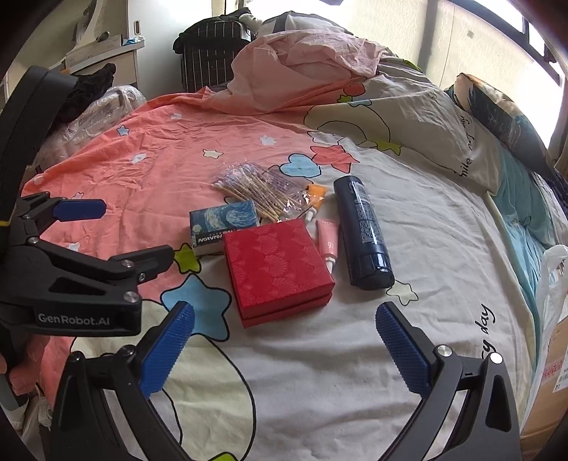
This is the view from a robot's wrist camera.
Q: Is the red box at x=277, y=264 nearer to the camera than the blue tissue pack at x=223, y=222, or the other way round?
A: red box
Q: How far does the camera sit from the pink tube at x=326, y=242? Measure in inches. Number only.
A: 7.8
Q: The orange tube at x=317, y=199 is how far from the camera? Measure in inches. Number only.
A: 9.6
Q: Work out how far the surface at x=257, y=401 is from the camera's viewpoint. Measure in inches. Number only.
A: 4.7
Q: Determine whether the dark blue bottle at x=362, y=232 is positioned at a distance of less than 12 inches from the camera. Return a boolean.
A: true
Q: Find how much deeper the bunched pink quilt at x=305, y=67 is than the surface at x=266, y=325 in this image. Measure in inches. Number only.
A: 8.1
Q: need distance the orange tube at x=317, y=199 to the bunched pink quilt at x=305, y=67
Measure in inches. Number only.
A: 14.0
